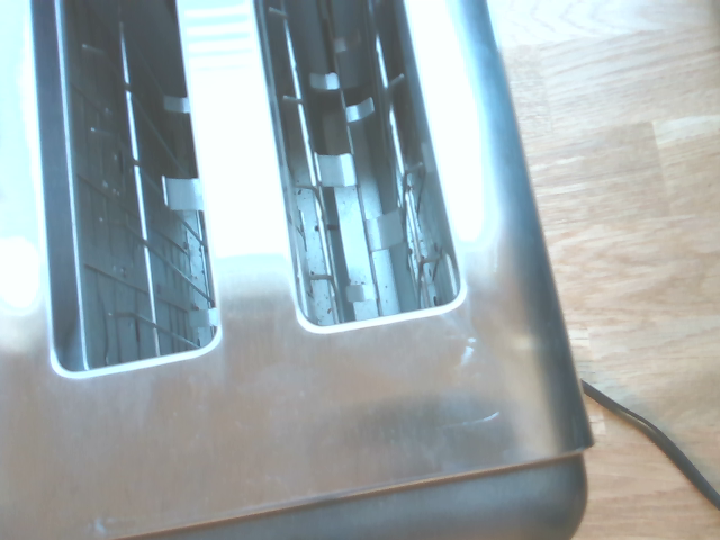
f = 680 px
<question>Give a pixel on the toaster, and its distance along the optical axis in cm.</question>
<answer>(339,451), 14.5 cm</answer>
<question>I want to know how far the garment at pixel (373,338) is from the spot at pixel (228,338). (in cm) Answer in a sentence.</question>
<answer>I'd need a view that shows the garment, and this one doesn't.</answer>
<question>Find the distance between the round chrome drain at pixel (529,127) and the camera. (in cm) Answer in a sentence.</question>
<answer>I'd need a view that shows the round chrome drain, and this one doesn't.</answer>
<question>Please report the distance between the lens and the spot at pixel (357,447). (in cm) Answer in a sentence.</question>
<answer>Seen from the camera, the spot at pixel (357,447) lies at a depth of 14.6 cm.</answer>
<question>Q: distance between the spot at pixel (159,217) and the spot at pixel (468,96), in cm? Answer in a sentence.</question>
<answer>The spot at pixel (159,217) and the spot at pixel (468,96) are 12.9 cm apart.</answer>
